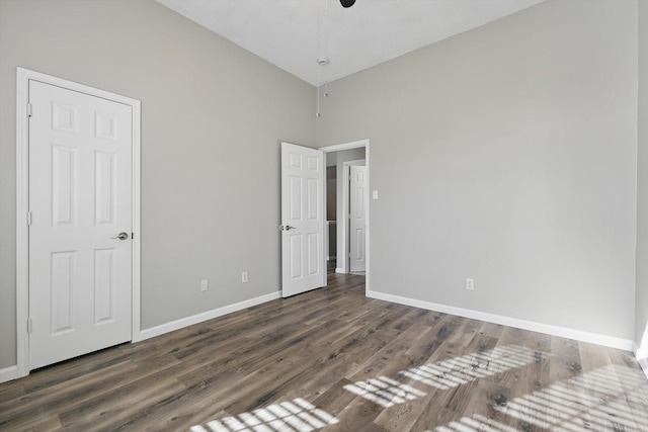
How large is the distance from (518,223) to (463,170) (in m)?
0.76

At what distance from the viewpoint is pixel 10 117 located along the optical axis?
197cm

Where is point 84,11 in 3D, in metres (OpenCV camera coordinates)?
(-1.89, -1.62, 2.29)

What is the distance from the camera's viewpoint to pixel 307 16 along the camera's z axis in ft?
9.62

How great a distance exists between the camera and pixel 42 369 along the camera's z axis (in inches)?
83.1

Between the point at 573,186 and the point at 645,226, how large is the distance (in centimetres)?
58

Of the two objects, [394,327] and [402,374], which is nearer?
[402,374]

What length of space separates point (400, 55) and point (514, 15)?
1206 mm

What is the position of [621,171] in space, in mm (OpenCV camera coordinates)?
(2437, -365, 2375)

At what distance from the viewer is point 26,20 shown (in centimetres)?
203

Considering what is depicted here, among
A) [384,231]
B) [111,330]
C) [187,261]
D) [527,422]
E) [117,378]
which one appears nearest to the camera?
[527,422]

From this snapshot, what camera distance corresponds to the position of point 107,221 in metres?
2.43

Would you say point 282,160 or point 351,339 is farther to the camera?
point 282,160

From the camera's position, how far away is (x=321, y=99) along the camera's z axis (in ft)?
14.6

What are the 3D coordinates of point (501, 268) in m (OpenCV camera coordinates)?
(1.80, 0.53, 2.94)

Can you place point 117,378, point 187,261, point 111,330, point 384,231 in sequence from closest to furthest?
point 117,378 < point 111,330 < point 187,261 < point 384,231

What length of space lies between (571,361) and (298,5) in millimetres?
3812

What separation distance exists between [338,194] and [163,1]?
12.5 feet

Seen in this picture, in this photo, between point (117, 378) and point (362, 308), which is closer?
point (117, 378)

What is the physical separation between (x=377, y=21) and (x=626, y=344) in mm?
3661

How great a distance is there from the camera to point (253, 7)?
2803mm

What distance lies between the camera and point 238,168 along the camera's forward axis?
3451 millimetres

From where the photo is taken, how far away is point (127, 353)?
7.77 feet
